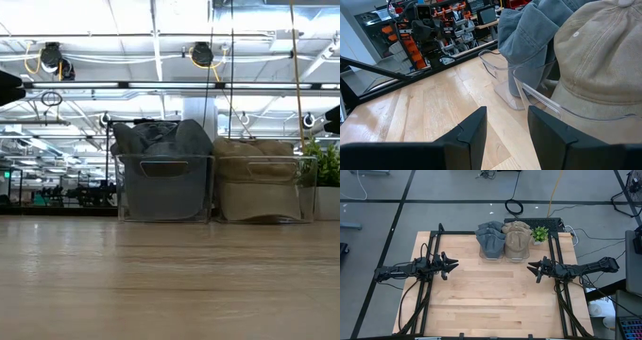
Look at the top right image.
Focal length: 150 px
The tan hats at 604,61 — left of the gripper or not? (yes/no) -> no
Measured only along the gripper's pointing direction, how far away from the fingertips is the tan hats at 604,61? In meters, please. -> approximately 0.085 m
